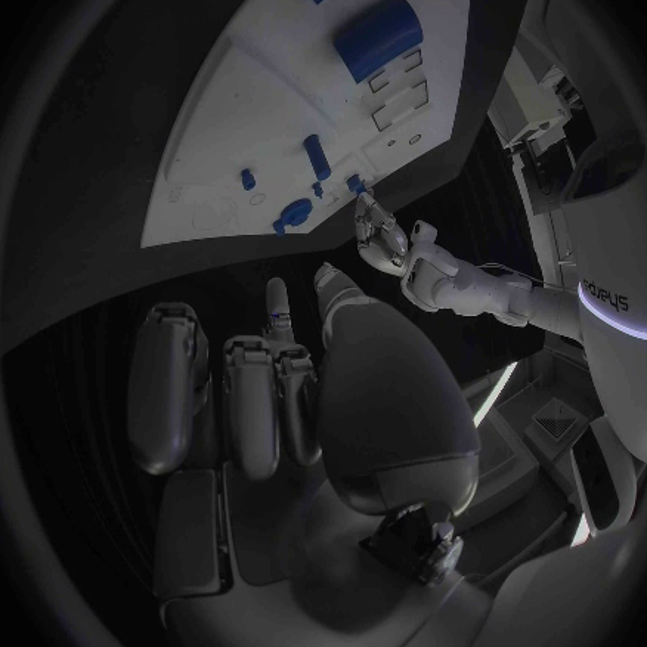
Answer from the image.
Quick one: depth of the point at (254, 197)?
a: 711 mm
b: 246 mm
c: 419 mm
b: 246 mm
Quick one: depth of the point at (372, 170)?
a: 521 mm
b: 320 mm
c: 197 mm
b: 320 mm
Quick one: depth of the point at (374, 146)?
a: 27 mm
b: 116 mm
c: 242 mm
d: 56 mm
c: 242 mm
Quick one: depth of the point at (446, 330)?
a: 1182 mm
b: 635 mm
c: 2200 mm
a: 1182 mm
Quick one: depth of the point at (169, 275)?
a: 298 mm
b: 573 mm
a: 298 mm
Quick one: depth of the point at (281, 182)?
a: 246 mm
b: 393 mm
a: 246 mm
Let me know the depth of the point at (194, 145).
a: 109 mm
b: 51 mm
a: 109 mm
